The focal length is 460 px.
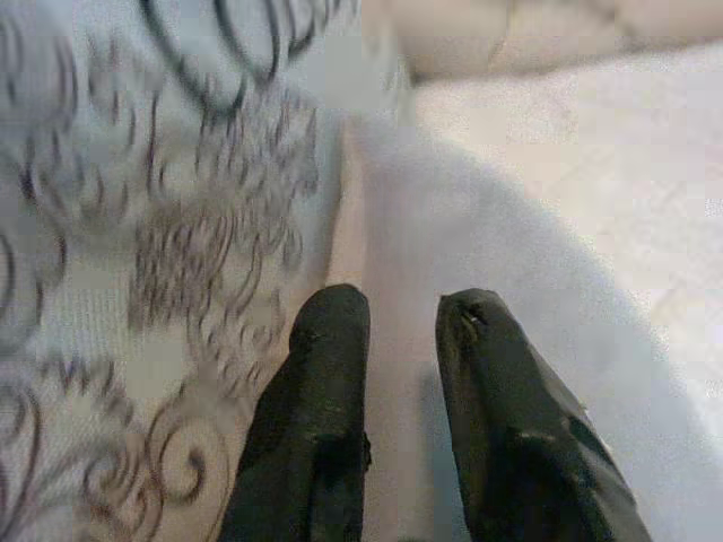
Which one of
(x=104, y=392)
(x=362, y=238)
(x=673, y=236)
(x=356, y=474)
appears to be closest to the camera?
(x=356, y=474)

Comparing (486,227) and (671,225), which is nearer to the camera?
(486,227)

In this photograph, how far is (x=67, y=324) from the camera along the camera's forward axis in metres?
0.085

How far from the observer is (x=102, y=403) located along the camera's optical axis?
88 mm

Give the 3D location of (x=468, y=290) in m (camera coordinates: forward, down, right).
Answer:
(0.089, 0.004, 0.020)

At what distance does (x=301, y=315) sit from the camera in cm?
8.4

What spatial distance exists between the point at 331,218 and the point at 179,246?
0.184 feet

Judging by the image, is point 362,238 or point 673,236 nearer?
point 362,238

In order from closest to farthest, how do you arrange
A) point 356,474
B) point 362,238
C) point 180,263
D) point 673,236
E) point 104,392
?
point 356,474
point 104,392
point 180,263
point 362,238
point 673,236

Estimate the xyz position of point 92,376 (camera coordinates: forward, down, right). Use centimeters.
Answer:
(8.7, 2.0, -5.2)

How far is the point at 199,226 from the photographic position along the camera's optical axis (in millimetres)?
117

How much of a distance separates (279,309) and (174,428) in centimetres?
3.7

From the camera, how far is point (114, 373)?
91mm

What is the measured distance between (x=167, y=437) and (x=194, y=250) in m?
0.044

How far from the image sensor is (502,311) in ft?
0.267

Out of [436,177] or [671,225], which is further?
[671,225]

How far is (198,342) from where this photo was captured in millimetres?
115

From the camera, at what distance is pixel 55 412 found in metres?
0.081

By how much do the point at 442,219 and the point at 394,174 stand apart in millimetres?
25

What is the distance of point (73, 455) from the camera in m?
0.082

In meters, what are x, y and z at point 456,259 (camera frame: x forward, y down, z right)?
(0.158, -0.005, 0.032)

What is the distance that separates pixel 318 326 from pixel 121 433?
1.82 inches

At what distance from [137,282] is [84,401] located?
0.026 metres
